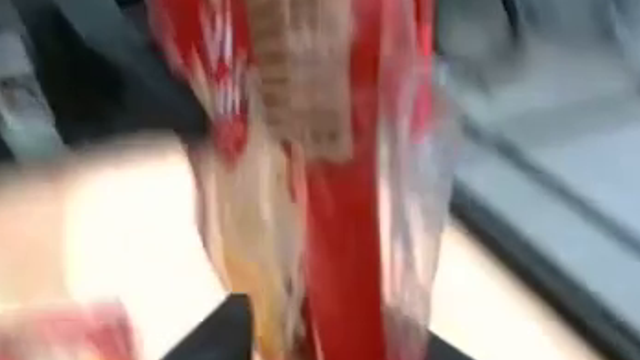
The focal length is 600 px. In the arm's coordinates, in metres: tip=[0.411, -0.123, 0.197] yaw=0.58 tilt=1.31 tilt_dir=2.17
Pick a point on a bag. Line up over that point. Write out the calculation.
Bag: pixel (334, 156)
Spot straight below the gripper: (293, 314)
Gap right in the image ≈ 0.005 m
Gap up in the image ≈ -0.010 m, ignoring height (the point only appears above the landing spot because of the viewpoint)
Image right, in the arm's axes = (cos(yaw), sin(yaw)) = (cos(0.58), sin(0.58)) = (0.836, 0.548)
Image up, in the arm's axes = (-sin(yaw), cos(yaw)) = (-0.548, 0.836)
Move = gap right * image right + gap up * image up = 0.005 * (0.836, 0.548) + (-0.010) * (-0.548, 0.836) = (0.010, -0.006) m
New position = tip + move = (0.411, -0.123) + (0.010, -0.006) = (0.421, -0.129) m
Distance to move = sqrt(0.010^2 + (-0.006)^2) = 0.012 m
Lined up before the move (within 0.02 m)? 0.012 < 0.02, so yes
